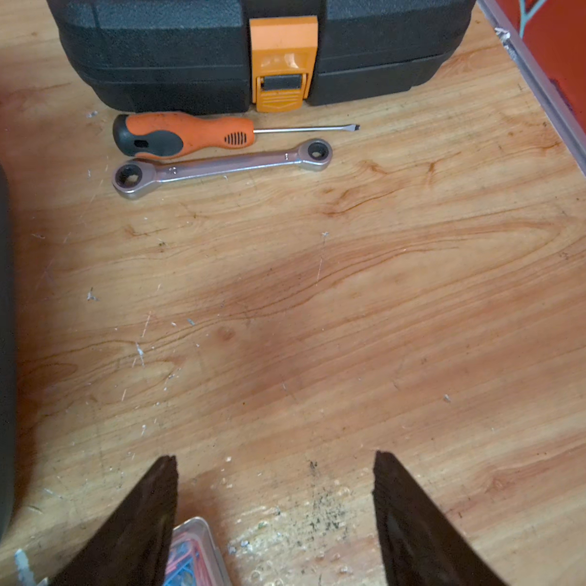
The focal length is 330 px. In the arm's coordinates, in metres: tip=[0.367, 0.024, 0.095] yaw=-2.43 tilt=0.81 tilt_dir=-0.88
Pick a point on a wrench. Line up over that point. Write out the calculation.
Wrench: at (219, 167)
Spot straight below the gripper: (276, 447)
Gap right in the picture ≈ -0.038 m
Gap up in the picture ≈ 0.154 m
Picture right, in the arm's axes = (cos(yaw), sin(yaw)) = (cos(-2.43), sin(-2.43)) = (-0.757, -0.653)
Picture up, in the arm's axes = (-sin(yaw), cos(yaw)) = (0.653, -0.757)
Move = gap right × picture right + gap up × picture up = -0.038 × (-0.757, -0.653) + 0.154 × (0.653, -0.757) = (0.129, -0.092) m
New position = tip + move = (0.367, 0.024) + (0.129, -0.092) = (0.496, -0.068) m
Distance to move = √(0.129² + (-0.092)²) = 0.158 m
Lined up already (within 0.02 m)? 0.158 ≥ 0.02, so no
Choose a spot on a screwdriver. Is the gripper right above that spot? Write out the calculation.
Screwdriver: at (183, 140)
Spot straight below the gripper: (276, 447)
Gap right in the picture ≈ -0.058 m
Gap up in the picture ≈ 0.161 m
Picture right, in the arm's axes = (cos(yaw), sin(yaw)) = (cos(-2.43), sin(-2.43)) = (-0.757, -0.653)
Picture up, in the arm's axes = (-sin(yaw), cos(yaw)) = (0.653, -0.757)
Move = gap right × picture right + gap up × picture up = -0.058 × (-0.757, -0.653) + 0.161 × (0.653, -0.757) = (0.149, -0.084) m
New position = tip + move = (0.367, 0.024) + (0.149, -0.084) = (0.516, -0.060) m
Distance to move = √(0.149² + (-0.084)²) = 0.171 m
Lined up (within 0.02 m)? 0.171 ≥ 0.02, so no
